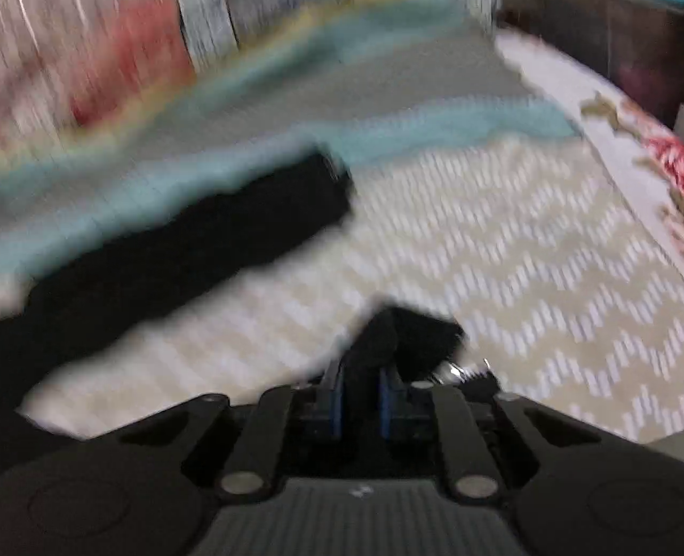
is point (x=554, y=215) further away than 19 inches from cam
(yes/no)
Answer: no
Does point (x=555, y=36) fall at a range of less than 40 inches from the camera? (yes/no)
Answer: yes
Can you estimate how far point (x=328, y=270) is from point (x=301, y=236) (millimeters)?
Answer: Point (x=328, y=270) lies at a distance from point (x=301, y=236) of about 48 millimeters.
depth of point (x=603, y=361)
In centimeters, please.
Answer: From the lens, point (x=603, y=361) is about 18.2 centimeters away.
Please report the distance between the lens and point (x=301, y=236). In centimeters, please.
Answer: Point (x=301, y=236) has a depth from the camera of 31.3 centimeters.
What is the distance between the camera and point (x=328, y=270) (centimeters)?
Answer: The distance from the camera to point (x=328, y=270) is 28.0 centimeters.
